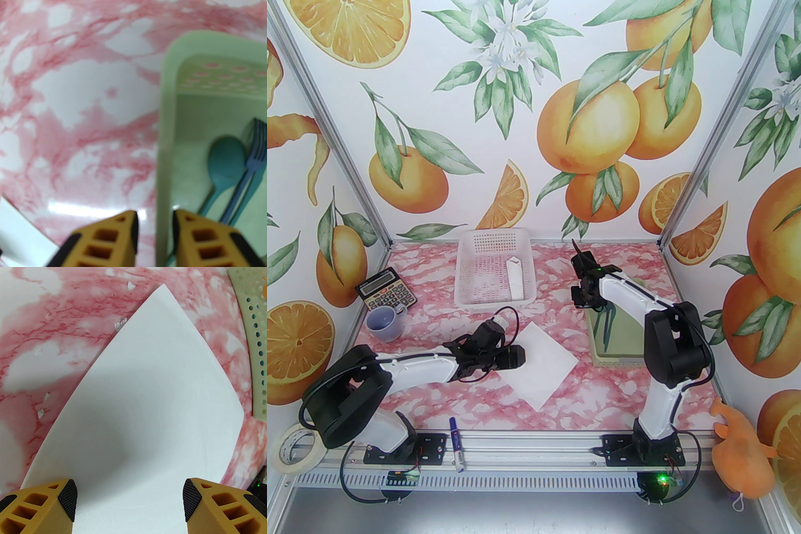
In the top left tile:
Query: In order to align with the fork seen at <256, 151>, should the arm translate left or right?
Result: right
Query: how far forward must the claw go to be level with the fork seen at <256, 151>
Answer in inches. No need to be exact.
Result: 2 inches
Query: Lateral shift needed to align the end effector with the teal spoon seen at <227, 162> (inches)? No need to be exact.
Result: right: 2 inches
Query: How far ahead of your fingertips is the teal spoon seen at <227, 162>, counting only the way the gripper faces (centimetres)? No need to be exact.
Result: 5 centimetres
